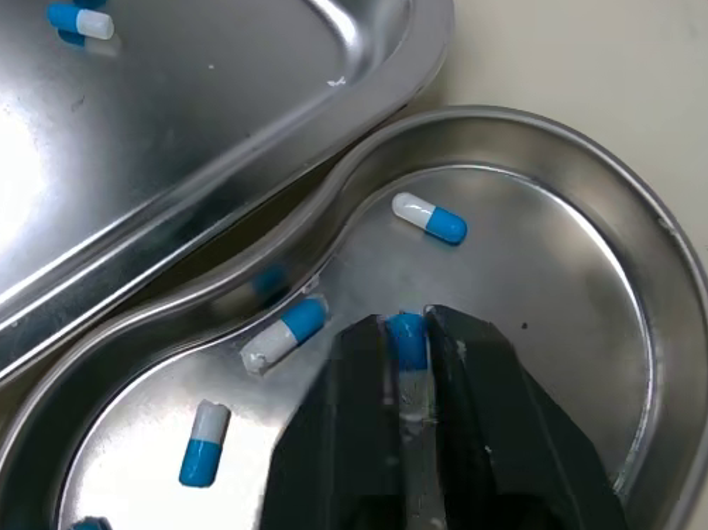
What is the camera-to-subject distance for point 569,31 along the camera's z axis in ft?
0.613

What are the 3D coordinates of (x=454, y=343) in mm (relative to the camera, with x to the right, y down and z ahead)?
(15, 12, 83)

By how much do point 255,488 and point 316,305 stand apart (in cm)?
4.6

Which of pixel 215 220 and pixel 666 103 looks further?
pixel 666 103

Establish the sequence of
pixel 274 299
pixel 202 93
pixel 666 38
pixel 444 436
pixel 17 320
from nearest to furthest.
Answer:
pixel 444 436 → pixel 17 320 → pixel 274 299 → pixel 202 93 → pixel 666 38

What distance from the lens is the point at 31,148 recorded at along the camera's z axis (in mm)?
156

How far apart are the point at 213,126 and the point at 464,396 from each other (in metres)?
0.121

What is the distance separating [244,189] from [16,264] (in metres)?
0.065

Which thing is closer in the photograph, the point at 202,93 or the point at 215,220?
the point at 215,220

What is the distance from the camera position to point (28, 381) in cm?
12.6

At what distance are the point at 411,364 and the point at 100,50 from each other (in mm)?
136

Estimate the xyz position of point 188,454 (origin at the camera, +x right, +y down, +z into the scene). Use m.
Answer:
(-0.038, 0.043, 0.123)

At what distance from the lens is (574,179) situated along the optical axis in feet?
0.489

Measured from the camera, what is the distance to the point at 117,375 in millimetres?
124

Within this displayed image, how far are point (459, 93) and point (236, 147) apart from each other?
71 millimetres

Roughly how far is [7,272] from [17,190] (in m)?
0.025

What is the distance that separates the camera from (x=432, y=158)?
153 mm

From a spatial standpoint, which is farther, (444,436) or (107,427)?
(107,427)

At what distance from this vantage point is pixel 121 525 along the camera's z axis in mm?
119

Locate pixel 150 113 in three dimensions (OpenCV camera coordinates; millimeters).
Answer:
(-60, -44, 164)

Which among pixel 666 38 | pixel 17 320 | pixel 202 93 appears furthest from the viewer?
pixel 666 38

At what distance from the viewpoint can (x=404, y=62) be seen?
5.85 inches

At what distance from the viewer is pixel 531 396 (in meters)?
0.070
